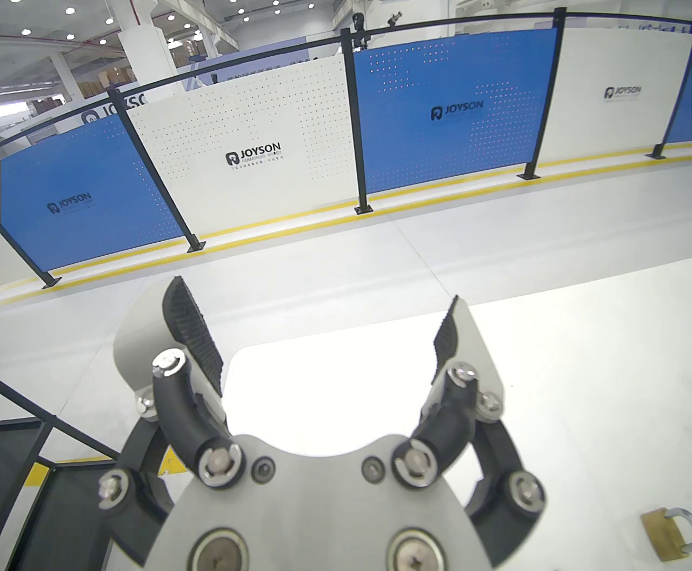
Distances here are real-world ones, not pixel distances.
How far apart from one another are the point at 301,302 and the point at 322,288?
152 millimetres

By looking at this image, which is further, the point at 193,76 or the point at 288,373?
the point at 193,76

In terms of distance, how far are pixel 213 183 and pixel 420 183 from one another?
1604 millimetres

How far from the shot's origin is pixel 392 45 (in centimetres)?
149.3

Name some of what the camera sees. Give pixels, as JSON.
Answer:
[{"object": "padlock", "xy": [664, 532]}]

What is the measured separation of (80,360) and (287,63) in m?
2.163

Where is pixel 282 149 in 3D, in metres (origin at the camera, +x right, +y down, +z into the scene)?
(-0.315, -0.976, 1.788)

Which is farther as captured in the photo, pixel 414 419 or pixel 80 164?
pixel 80 164

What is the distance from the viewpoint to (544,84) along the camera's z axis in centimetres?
168.2

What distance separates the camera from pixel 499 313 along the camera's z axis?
431 mm

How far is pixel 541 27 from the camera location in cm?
147.7

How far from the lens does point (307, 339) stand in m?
0.458

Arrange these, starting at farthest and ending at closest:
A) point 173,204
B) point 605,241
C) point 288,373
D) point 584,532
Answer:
1. point 173,204
2. point 605,241
3. point 288,373
4. point 584,532

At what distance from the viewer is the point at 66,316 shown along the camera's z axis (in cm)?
177.1

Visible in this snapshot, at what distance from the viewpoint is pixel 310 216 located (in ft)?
6.958

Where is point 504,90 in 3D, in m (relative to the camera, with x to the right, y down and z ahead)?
(1.237, -1.389, 1.692)

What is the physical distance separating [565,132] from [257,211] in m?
2.575

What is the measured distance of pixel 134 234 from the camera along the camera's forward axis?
202.5 cm
